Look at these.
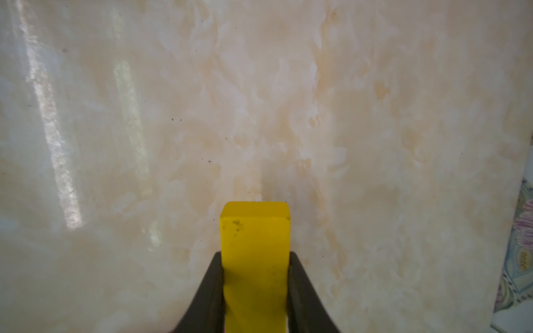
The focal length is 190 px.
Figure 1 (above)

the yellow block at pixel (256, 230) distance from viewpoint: 7.3 centimetres.
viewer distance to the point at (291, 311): 7.8 centimetres.
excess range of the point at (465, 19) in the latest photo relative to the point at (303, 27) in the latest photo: 3.4 centimetres.
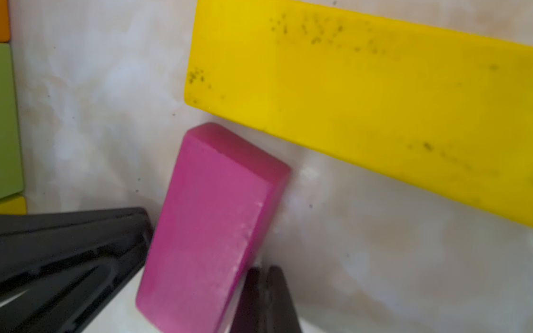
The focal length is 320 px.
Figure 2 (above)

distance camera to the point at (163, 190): 11.6 centimetres.
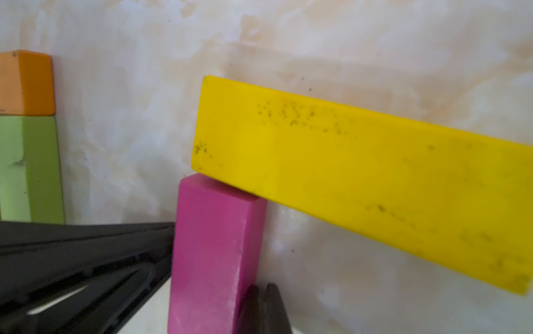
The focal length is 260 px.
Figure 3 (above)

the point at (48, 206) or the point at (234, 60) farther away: The point at (48, 206).
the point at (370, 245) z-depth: 8.5 centimetres.
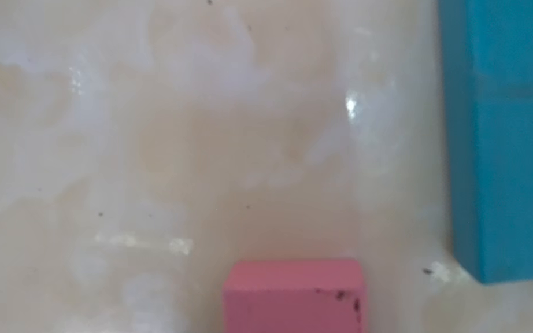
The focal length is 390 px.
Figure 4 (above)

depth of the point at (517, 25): 6.7 centimetres.
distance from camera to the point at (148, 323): 9.6 centimetres.
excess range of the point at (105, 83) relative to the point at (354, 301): 2.2 centimetres.
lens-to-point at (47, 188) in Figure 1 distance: 10.1 centimetres.
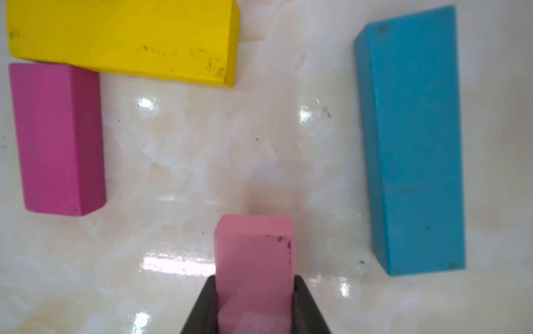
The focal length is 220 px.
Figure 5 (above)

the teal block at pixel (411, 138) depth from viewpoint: 8.5 centimetres.
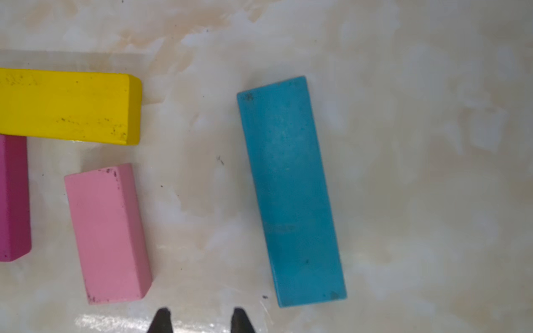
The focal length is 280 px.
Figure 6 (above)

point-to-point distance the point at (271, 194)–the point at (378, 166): 5.4 centimetres.
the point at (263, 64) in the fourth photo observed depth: 8.7 centimetres.
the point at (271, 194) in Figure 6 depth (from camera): 12.5 centimetres.
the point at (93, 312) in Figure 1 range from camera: 11.8 centimetres.
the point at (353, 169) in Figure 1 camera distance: 15.1 centimetres.
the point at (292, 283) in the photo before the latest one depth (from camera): 7.7 centimetres.
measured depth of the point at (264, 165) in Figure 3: 7.5 centimetres.
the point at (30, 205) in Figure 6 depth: 13.1 centimetres.
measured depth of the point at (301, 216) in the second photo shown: 9.8 centimetres.
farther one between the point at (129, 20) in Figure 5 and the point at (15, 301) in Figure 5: The point at (15, 301) in Figure 5.
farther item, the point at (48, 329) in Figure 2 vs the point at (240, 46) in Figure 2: The point at (48, 329) in Figure 2.
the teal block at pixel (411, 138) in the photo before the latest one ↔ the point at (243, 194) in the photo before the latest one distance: 7.3 centimetres.
